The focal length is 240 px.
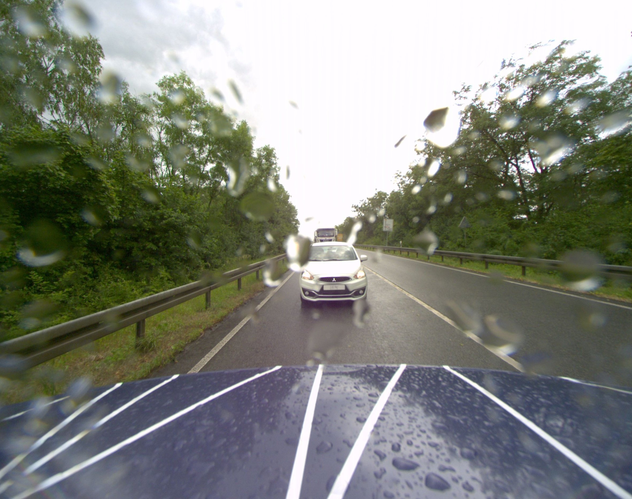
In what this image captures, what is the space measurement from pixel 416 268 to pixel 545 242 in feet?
18.2

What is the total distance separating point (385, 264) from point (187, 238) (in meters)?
11.2

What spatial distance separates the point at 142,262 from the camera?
28.6 feet

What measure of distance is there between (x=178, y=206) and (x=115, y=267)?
3.41 metres

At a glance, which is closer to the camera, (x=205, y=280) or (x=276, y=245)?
(x=205, y=280)

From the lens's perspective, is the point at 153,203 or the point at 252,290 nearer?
the point at 252,290

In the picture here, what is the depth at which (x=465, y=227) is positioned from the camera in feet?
51.4

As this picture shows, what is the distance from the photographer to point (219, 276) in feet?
38.1

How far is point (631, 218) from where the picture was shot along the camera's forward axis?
7.02 meters

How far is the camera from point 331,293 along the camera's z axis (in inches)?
218

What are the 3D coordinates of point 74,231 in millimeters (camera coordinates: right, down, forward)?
(-6197, -461, 6396)

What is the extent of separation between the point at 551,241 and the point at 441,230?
10731mm

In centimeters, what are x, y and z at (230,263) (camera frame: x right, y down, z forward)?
(-460, 74, 1329)

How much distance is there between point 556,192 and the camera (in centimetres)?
1395

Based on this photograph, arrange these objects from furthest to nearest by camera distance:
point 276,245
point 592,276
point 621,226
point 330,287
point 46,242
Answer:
point 276,245 > point 621,226 > point 46,242 > point 592,276 > point 330,287

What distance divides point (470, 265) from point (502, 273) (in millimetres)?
3360

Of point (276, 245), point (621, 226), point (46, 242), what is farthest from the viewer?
point (276, 245)

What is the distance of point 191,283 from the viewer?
9.89 metres

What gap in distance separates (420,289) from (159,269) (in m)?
9.23

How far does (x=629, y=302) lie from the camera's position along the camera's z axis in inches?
210

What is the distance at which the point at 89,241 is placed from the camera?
6525 millimetres

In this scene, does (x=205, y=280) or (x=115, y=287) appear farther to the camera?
(x=205, y=280)

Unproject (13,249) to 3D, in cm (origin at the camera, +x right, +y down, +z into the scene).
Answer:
(-665, 0, 552)
